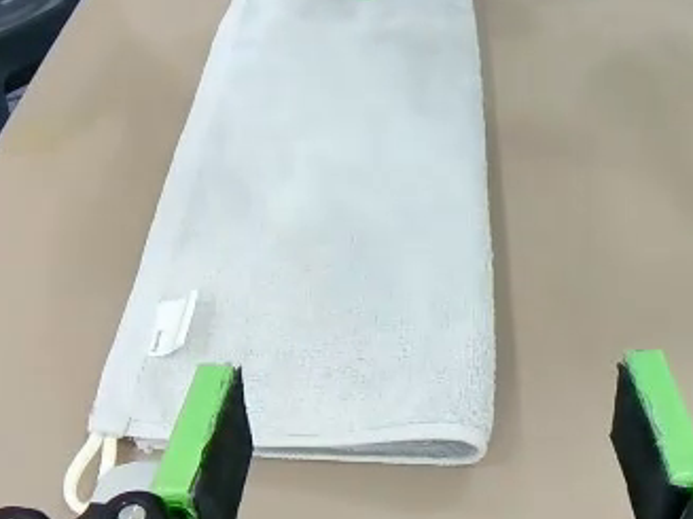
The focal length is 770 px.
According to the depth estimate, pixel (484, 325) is 35.8 cm from the camera.
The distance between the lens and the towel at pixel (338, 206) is 41.1 cm.
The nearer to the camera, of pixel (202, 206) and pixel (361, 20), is pixel (202, 206).
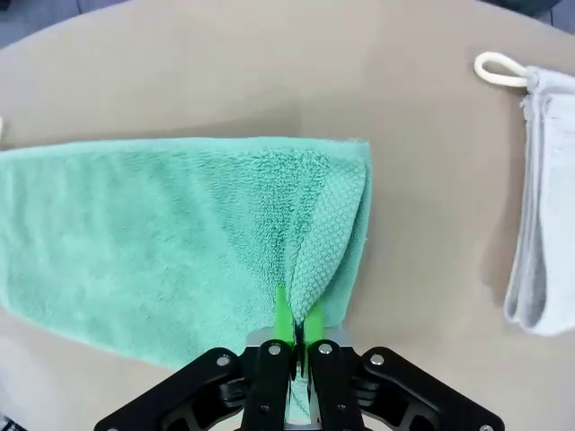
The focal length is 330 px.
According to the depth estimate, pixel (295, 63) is 17.6 cm from the camera.
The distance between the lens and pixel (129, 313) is 21.2 cm.
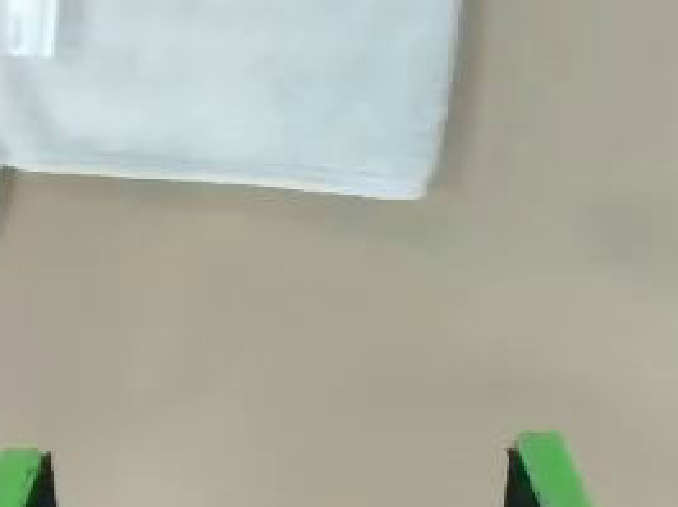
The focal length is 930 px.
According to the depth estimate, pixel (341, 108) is 33.1 cm from the camera.
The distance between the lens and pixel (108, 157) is 33.4 cm.
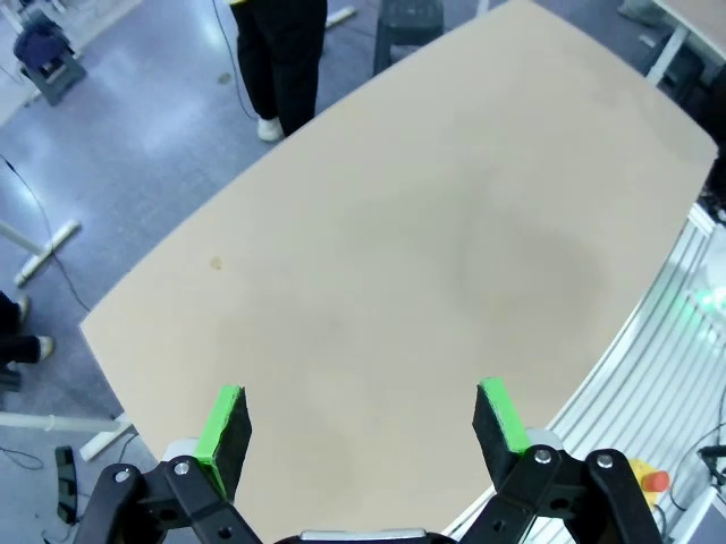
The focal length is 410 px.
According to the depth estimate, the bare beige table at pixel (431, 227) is 59.9 cm from the camera.
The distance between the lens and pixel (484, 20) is 76.2 cm.
